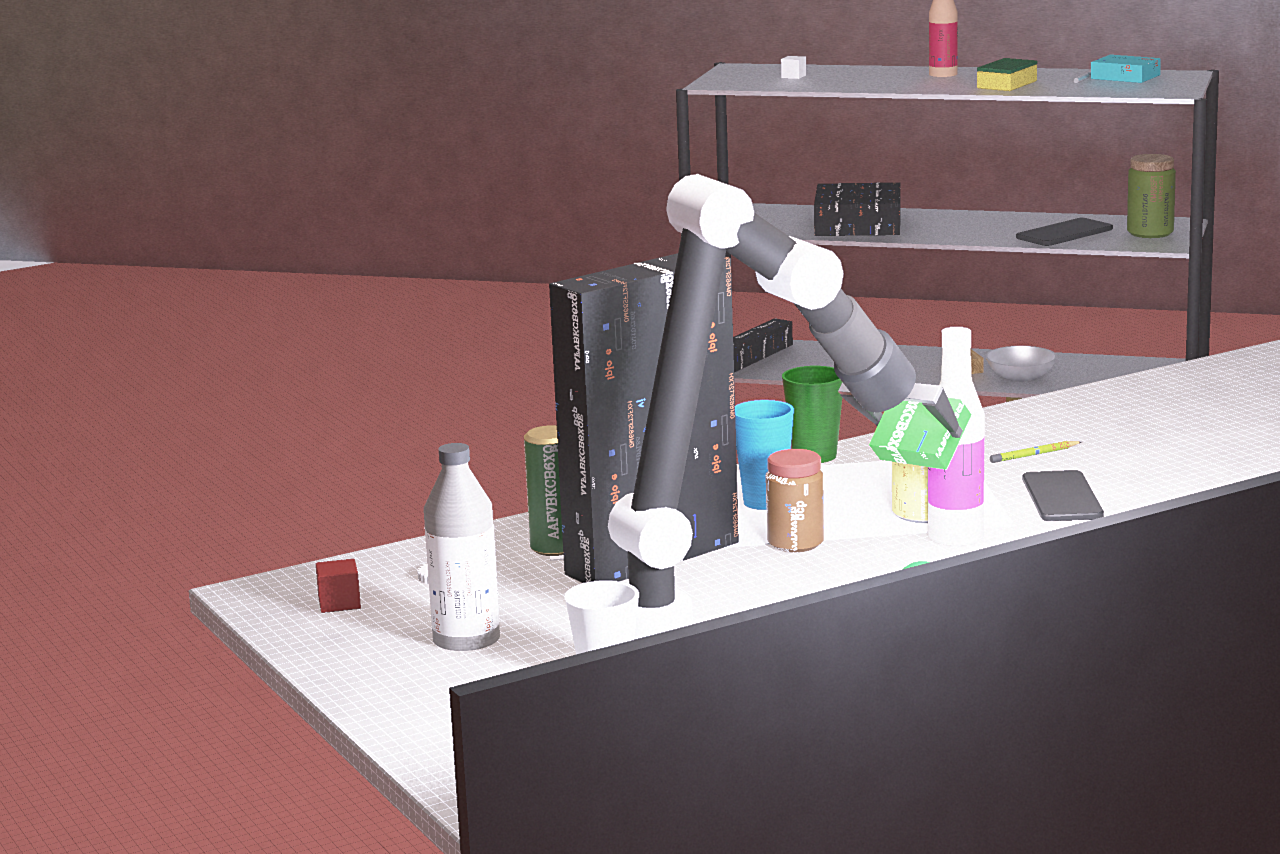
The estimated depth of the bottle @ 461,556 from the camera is 242 cm.
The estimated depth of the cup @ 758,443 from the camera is 275 cm.
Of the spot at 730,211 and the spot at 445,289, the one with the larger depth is the spot at 445,289.
